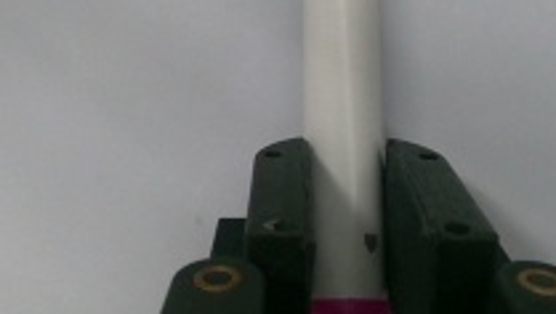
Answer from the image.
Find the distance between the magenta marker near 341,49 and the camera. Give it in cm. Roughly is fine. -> 10
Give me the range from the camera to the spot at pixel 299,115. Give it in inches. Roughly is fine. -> 4
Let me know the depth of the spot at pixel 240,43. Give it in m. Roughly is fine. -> 0.13
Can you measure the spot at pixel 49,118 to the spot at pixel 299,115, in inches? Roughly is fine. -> 2
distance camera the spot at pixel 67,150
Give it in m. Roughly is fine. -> 0.12
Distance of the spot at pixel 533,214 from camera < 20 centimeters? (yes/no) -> Yes
